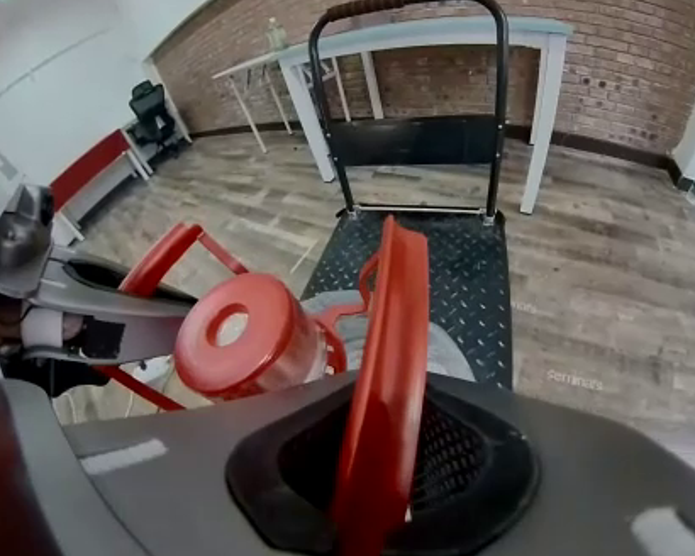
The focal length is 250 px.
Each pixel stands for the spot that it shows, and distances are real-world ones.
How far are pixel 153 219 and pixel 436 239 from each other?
2.264 m

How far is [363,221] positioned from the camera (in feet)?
2.918

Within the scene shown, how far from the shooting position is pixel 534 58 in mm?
816

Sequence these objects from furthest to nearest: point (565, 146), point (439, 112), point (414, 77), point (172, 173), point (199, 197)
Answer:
point (172, 173) → point (199, 197) → point (439, 112) → point (414, 77) → point (565, 146)

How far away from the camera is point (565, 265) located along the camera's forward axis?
2.348ft

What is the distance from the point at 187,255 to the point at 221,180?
83.9 cm

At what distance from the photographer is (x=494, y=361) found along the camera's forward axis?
1.660 feet

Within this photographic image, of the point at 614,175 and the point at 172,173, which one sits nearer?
the point at 614,175

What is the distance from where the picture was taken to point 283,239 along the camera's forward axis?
123.2 cm

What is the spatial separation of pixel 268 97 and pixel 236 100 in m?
0.556

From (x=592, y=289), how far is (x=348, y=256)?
33.44 inches

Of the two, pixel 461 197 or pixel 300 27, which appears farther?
pixel 300 27

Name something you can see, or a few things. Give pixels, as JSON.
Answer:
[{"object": "cap", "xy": [238, 333]}]

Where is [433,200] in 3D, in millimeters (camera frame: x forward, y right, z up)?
(1102, 396, 359)

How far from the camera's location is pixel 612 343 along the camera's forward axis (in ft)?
1.719

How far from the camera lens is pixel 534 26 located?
14.61 inches

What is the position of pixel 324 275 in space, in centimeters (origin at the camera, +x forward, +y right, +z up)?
(79.7, -7.1, 0.7)

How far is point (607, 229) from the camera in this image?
716 mm
